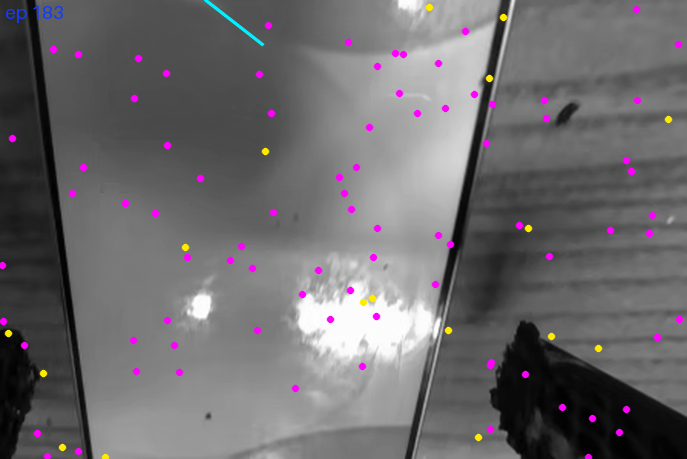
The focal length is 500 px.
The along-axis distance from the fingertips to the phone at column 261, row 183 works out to six millimetres.
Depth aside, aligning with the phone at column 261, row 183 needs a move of two millimetres left and thirty-four millimetres up.
